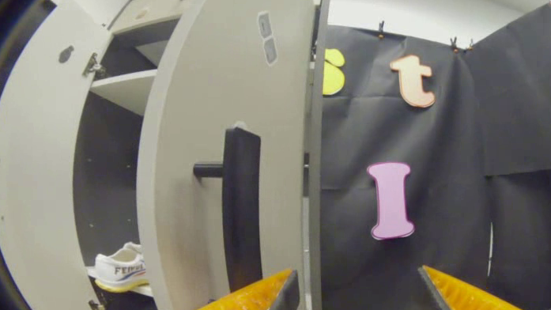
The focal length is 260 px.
What's the depth of the surface at x=368, y=0 in this frame? [centimeters]
107.0
how far away is the surface at x=542, y=217 from the camera in this shot
[centimeters]
45.2
I'd like the distance from the camera to the surface at x=356, y=149. [centimeters]
84.8
camera to the surface at x=476, y=5 distance pls
[centimeters]
100.1
How much farther than the surface at x=429, y=262 is the surface at x=393, y=92 from the camera? [centimeters]
15.9
If I'm looking through this camera, how far away is the surface at x=363, y=96? [centimeters]
90.0
How far from the surface at x=476, y=5 is the surface at x=363, y=96? [centimeters]
130.7
